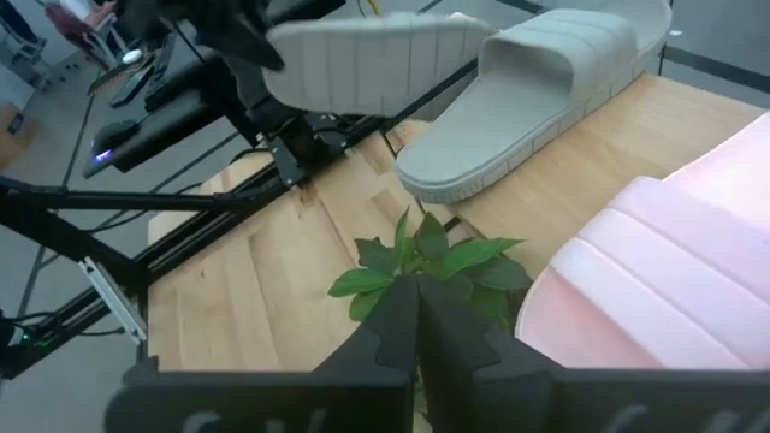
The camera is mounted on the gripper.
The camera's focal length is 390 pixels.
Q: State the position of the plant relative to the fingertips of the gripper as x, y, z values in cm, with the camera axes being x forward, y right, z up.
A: (12.7, 4.3, -0.9)
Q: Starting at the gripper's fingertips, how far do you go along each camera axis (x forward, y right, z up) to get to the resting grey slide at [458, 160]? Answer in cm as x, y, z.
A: (19.5, 5.0, 6.4)
